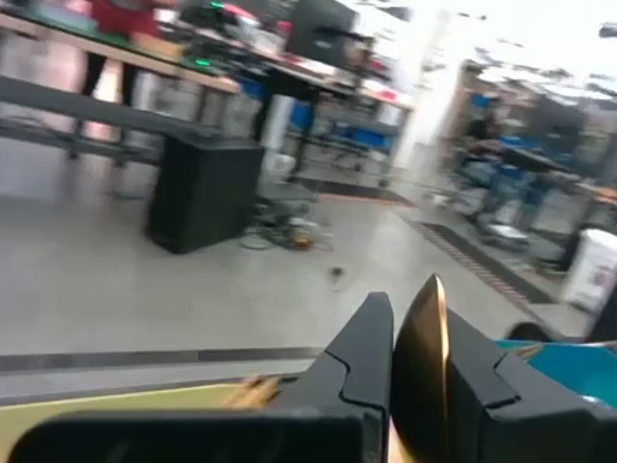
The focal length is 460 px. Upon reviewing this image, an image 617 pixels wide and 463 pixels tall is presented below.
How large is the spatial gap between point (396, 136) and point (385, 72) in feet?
2.75

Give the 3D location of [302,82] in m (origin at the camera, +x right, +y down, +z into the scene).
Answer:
(-0.037, -1.056, 3.285)

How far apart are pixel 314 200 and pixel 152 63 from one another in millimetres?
1727

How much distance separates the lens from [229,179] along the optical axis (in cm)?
249.7

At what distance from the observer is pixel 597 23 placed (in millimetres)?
4434

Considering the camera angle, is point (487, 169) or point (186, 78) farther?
point (487, 169)

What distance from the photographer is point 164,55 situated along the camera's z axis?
2.67 meters

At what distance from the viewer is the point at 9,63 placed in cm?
281.3

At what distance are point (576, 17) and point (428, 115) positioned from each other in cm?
185.8

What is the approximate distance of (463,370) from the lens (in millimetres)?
66

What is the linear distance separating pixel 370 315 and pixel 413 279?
9.993 ft

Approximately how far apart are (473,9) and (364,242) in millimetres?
3368

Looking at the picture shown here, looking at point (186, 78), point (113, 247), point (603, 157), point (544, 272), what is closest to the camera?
point (113, 247)

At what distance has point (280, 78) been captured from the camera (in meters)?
3.21

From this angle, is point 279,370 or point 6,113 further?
point 6,113

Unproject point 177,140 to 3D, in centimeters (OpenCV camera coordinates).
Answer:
(-61.2, -42.9, 225.4)

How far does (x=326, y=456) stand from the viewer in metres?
0.04

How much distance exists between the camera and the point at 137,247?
235.4 centimetres

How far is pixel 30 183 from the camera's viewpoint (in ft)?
8.74

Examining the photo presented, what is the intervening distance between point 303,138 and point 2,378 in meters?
2.64

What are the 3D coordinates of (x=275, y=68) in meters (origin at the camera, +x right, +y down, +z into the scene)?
(-0.219, -1.114, 3.182)

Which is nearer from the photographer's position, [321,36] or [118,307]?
[118,307]

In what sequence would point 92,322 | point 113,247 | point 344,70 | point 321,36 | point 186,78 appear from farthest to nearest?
point 344,70
point 321,36
point 186,78
point 113,247
point 92,322
